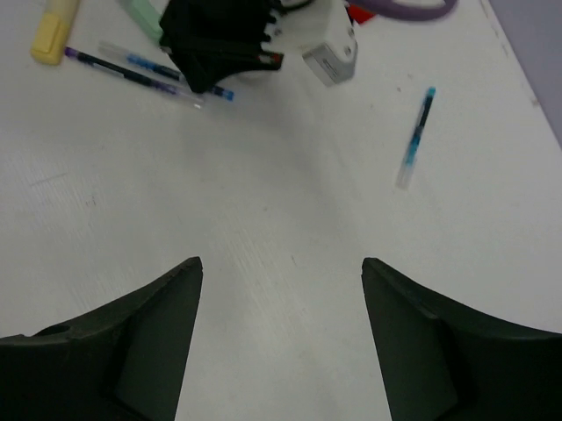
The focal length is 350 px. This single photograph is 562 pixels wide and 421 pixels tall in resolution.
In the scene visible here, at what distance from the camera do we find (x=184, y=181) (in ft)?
1.16

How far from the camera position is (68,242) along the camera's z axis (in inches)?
12.57

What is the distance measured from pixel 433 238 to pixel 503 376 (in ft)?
1.27

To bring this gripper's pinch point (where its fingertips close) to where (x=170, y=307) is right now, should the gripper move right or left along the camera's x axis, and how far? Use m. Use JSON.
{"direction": "left", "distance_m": 0.034}

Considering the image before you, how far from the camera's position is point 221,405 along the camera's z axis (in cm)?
33.2

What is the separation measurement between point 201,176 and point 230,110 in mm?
81

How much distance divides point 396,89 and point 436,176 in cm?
12.0

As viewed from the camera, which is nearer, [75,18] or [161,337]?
[161,337]

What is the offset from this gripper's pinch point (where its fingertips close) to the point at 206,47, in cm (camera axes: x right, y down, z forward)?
(-5.9, -15.2, 11.9)

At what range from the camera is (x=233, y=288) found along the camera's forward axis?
1.147 ft

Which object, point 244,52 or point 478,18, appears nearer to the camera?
point 244,52

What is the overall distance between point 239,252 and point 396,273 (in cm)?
25.0

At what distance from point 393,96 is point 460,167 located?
0.12 meters

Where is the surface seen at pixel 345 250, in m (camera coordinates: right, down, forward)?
(0.067, 0.042, 0.384)

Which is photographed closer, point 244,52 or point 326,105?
point 244,52

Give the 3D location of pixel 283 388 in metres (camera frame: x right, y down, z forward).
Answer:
(-0.002, 0.177, 0.347)

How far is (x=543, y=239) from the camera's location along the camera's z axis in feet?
1.49

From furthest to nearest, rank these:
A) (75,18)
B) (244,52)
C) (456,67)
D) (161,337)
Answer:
(456,67) → (75,18) → (244,52) → (161,337)

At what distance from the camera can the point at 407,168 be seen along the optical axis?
0.42 m

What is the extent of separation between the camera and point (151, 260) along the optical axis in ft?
1.10

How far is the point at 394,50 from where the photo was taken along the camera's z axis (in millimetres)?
439

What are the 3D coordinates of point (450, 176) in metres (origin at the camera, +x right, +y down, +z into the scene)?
(0.208, -0.046, 0.433)

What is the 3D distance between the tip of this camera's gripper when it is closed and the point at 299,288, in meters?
0.23

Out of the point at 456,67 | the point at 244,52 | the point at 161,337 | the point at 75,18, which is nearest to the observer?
the point at 161,337

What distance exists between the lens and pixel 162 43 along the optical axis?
0.27 meters

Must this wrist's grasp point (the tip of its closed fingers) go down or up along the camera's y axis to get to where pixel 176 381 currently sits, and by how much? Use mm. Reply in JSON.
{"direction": "down", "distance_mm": 33}

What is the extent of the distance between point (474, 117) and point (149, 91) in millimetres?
405
